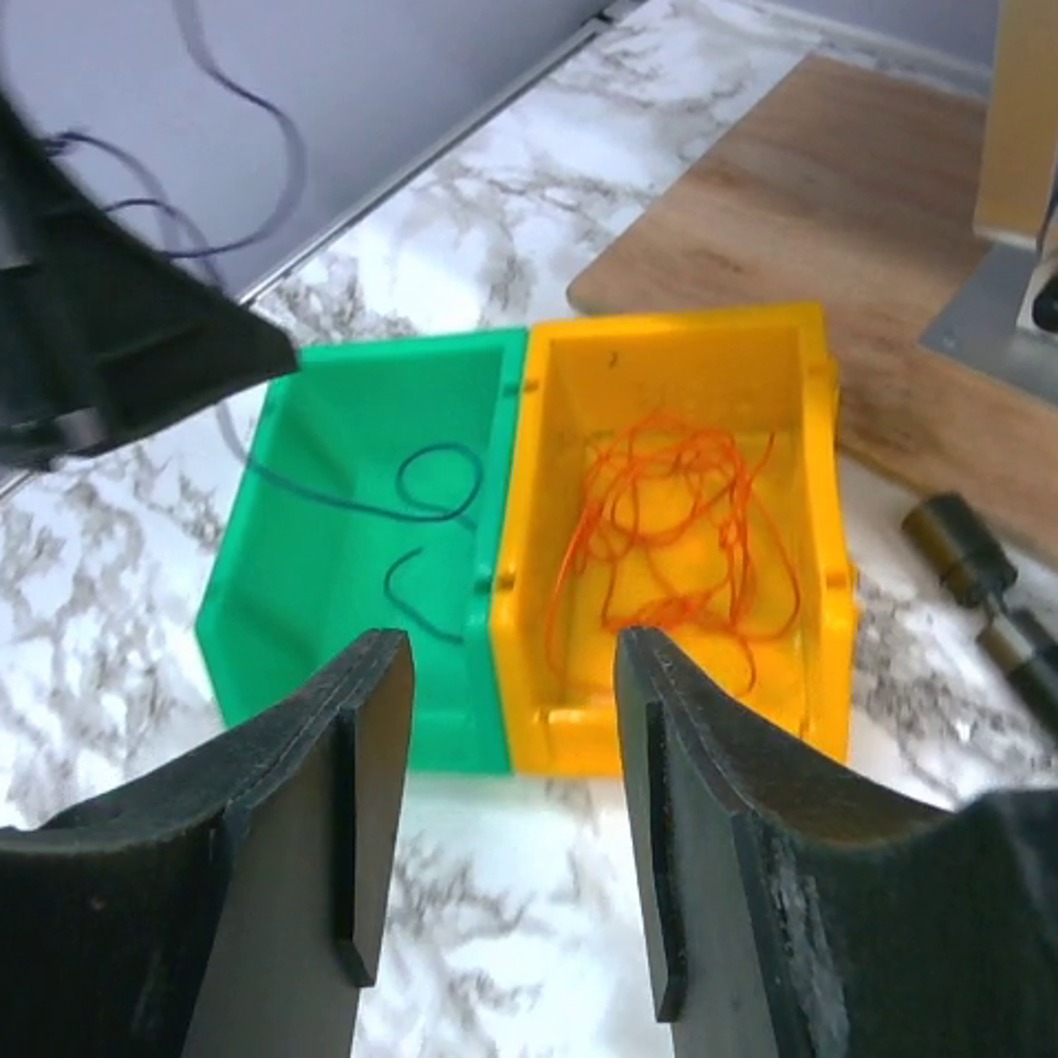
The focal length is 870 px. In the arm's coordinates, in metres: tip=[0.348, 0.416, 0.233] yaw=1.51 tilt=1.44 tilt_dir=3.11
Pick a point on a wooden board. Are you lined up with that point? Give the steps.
Wooden board: at (836, 199)
Where the gripper would land, going straight down: (660, 880)
Error right in the image ~ 0.123 m
Error up in the image ~ 0.325 m
Image right, in the arm's axes = (cos(yaw), sin(yaw)) = (cos(1.51), sin(1.51)) = (0.061, 0.998)
Image up, in the arm's axes = (-sin(yaw), cos(yaw)) = (-0.998, 0.061)
Move = error right * image right + error up * image up = 0.123 * (0.061, 0.998) + 0.325 * (-0.998, 0.061) = (-0.317, 0.143) m
Target = tip + move = (0.348, 0.416) + (-0.317, 0.143) = (0.031, 0.559) m
Distance to move = sqrt((-0.317)**2 + 0.143**2) = 0.348 m
Lined up (within 0.02 m)? 0.348 >= 0.02, so no
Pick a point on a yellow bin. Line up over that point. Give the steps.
Yellow bin: at (748, 373)
Where the gripper would land, going straight down: (660, 880)
Error right in the image ~ 0.061 m
Error up in the image ~ 0.190 m
Image right, in the arm's axes = (cos(yaw), sin(yaw)) = (cos(1.51), sin(1.51)) = (0.061, 0.998)
Image up, in the arm's axes = (-sin(yaw), cos(yaw)) = (-0.998, 0.061)
Move = error right * image right + error up * image up = 0.061 * (0.061, 0.998) + 0.190 * (-0.998, 0.061) = (-0.186, 0.072) m
Target = tip + move = (0.348, 0.416) + (-0.186, 0.072) = (0.162, 0.488) m
Distance to move = sqrt((-0.186)**2 + 0.072**2) = 0.199 m
Already lined up (within 0.02 m)? 0.199 >= 0.02, so no
